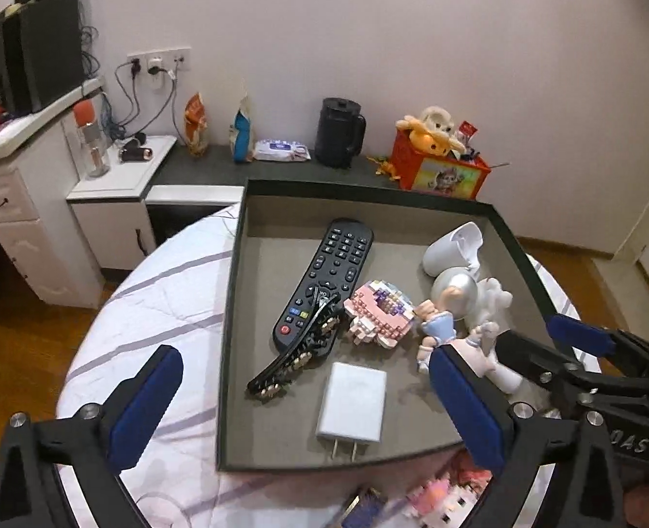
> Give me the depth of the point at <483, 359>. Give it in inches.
It's roughly 7.6in from the lens.
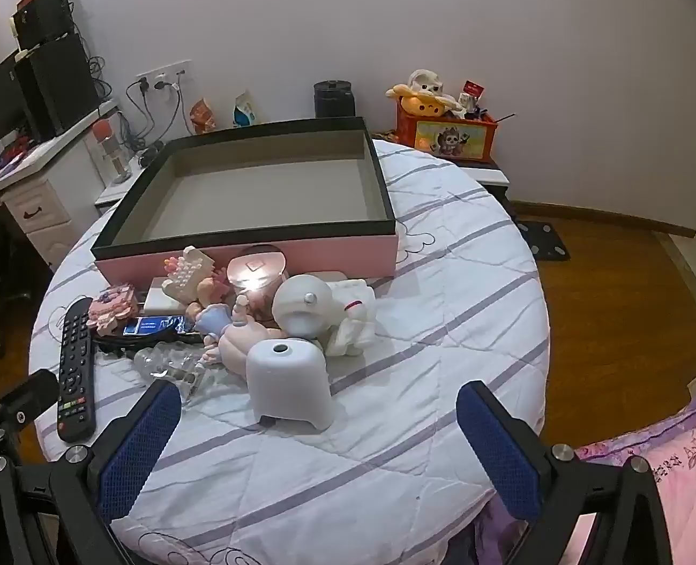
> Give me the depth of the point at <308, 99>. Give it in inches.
It's roughly 43.6in from the lens.
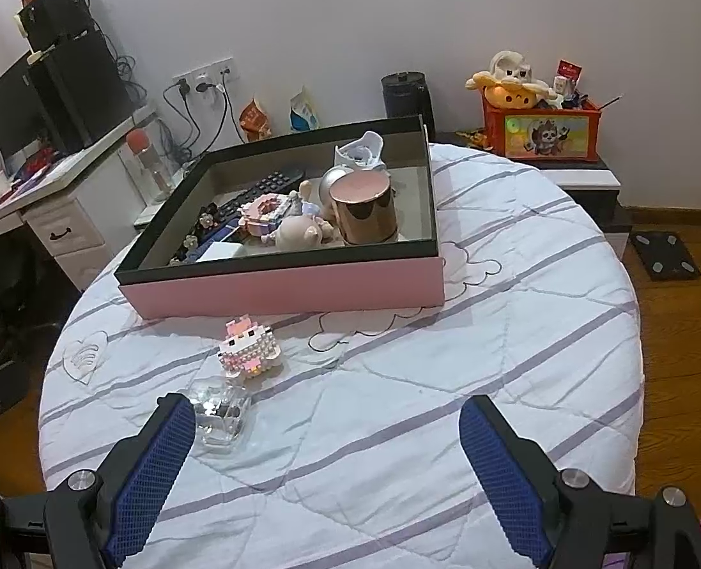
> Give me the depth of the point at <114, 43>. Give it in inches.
It's roughly 41.5in from the lens.
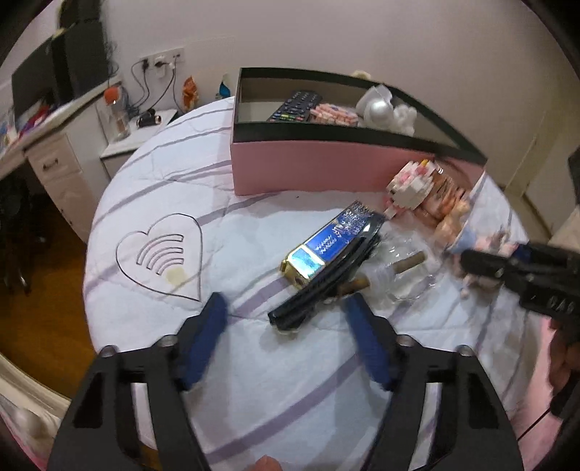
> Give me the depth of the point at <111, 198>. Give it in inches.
It's roughly 6.1in from the lens.
